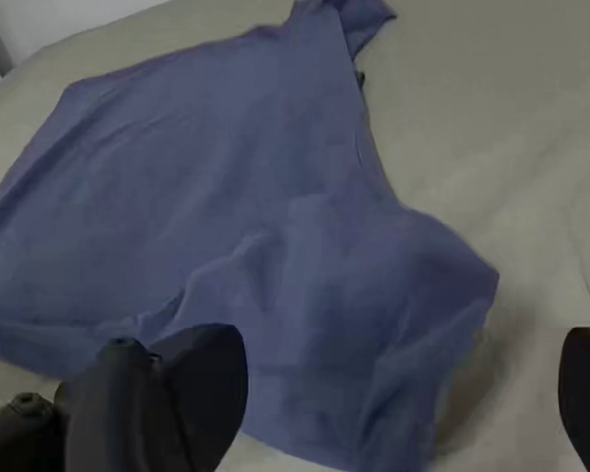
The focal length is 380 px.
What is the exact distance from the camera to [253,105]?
36.7cm

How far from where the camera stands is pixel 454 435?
168 millimetres

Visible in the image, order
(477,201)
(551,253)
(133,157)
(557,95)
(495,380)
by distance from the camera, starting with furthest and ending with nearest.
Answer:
1. (133,157)
2. (557,95)
3. (477,201)
4. (551,253)
5. (495,380)

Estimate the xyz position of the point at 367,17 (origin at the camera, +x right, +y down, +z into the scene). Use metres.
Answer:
(0.081, -0.273, 0.421)

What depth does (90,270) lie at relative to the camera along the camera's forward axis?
0.31 meters

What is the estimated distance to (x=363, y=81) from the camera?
0.36 m

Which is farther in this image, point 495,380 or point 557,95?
point 557,95

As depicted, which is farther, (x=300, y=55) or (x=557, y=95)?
(x=300, y=55)

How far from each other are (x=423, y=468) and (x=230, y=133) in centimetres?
30.7

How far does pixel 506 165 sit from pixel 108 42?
98.0 cm

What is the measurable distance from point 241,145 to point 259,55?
0.536 feet

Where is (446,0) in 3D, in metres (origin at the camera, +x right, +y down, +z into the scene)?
(0.198, -0.327, 0.431)

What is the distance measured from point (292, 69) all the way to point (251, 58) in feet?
0.26

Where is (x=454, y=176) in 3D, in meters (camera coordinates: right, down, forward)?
(0.113, -0.041, 0.254)

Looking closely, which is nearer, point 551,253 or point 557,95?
point 551,253

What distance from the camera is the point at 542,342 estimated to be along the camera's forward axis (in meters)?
0.17

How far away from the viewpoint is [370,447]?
0.17 m

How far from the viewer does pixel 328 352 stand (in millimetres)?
204

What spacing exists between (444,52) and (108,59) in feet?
2.28

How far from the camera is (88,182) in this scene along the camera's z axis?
0.40m

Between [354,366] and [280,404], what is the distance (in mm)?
46

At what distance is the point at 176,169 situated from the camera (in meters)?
0.35

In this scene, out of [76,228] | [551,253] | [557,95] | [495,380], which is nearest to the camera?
[495,380]
